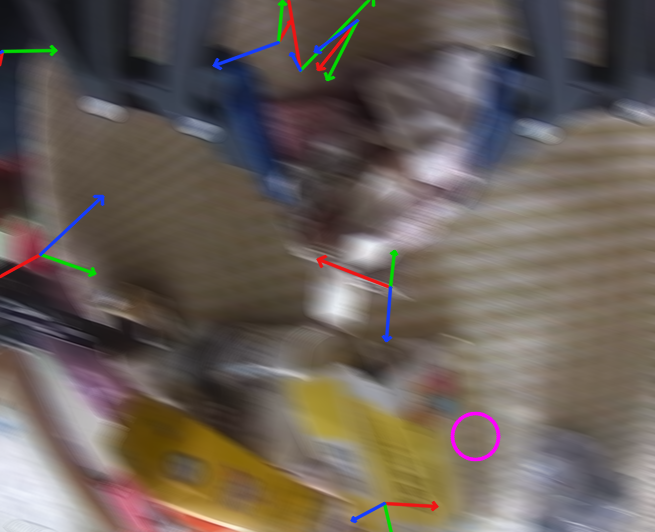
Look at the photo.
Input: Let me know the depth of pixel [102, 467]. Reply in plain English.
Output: It's about 926mm away.
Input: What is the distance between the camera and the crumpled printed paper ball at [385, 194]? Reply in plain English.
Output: Close to 86mm.
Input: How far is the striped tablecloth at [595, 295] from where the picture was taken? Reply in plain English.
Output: Approximately 115mm.
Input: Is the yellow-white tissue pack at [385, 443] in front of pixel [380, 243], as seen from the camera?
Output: no
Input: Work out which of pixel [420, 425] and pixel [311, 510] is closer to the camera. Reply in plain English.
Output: Pixel [420, 425], I think.
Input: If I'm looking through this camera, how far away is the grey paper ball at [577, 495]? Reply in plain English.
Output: Maybe 102mm.
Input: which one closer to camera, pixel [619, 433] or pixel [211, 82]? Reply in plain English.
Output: Closer: pixel [211, 82]
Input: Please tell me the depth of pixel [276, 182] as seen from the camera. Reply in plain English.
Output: 105mm from the camera.
